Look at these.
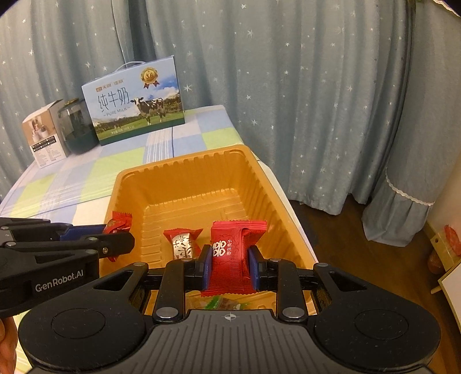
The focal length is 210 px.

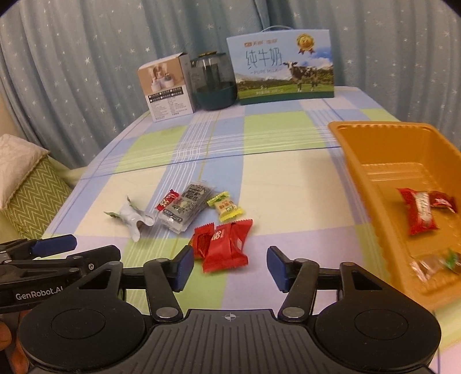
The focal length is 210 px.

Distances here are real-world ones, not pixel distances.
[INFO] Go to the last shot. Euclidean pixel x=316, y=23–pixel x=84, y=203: 86.4 cm
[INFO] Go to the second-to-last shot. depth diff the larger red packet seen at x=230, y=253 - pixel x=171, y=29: -40.5 cm
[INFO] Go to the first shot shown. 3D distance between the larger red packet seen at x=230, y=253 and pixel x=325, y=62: 96.2 cm
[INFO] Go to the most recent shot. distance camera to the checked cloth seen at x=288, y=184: 29.6 cm
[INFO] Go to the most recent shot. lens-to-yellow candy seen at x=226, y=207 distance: 27.1 cm
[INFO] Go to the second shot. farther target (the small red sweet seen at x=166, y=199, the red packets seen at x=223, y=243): The small red sweet
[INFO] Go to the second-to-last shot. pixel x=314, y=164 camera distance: 110.5 cm
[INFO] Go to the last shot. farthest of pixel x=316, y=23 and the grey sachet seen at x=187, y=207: Pixel x=316, y=23
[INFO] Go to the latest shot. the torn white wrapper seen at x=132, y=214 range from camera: 28.0 cm
